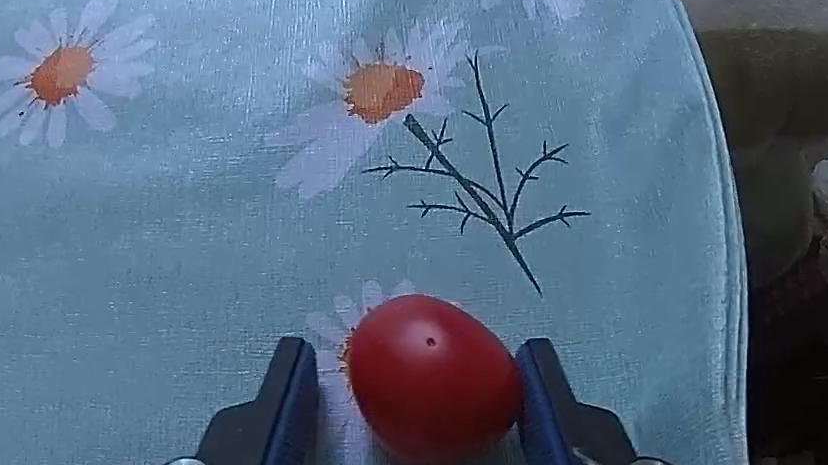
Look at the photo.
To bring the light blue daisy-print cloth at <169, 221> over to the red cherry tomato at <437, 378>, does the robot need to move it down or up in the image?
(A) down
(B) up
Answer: (A) down
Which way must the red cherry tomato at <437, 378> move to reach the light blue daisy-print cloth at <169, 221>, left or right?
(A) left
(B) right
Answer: (A) left
